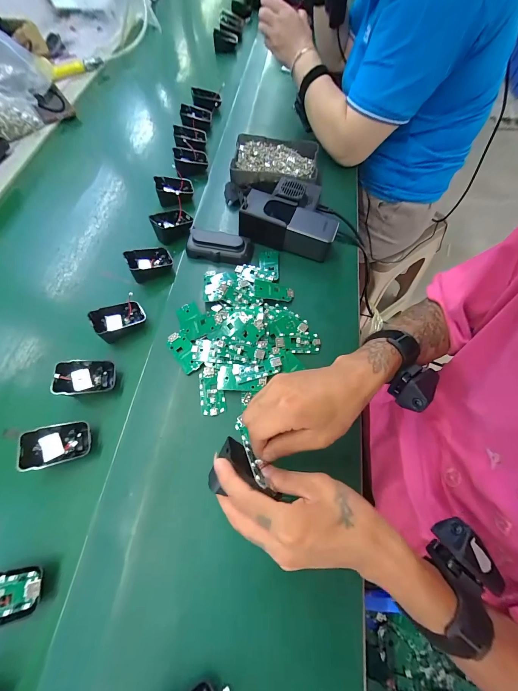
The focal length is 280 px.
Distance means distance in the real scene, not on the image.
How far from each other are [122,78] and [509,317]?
1138mm

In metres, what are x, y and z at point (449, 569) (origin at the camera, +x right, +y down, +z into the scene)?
(0.166, 0.195, 0.244)

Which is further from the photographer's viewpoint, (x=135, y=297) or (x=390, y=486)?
(x=135, y=297)

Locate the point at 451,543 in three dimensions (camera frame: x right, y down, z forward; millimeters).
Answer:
(168, 173, 244)

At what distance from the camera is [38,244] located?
0.77m

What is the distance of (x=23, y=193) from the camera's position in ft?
2.33

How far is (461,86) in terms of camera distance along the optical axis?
0.49 meters

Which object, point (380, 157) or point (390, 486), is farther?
point (380, 157)

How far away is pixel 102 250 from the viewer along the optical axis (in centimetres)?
48.8

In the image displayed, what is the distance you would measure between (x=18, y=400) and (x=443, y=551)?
0.77 metres

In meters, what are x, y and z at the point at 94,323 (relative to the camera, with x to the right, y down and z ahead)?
(-0.225, -0.030, 0.383)

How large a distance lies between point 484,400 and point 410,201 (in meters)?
0.54

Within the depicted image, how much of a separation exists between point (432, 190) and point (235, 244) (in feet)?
1.68

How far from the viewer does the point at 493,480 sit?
0.964ft

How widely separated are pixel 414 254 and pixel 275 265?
58.7 centimetres

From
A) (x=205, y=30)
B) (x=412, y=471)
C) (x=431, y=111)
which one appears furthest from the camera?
(x=205, y=30)

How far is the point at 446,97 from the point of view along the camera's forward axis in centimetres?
50.1

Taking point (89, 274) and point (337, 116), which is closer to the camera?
point (89, 274)

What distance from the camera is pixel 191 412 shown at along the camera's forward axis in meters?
0.36

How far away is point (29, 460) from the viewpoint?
1.018 ft

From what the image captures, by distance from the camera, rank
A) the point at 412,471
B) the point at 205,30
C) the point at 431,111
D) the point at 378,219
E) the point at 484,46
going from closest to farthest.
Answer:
1. the point at 412,471
2. the point at 484,46
3. the point at 431,111
4. the point at 378,219
5. the point at 205,30

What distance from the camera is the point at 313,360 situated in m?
0.40

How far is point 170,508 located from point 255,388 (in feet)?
0.55
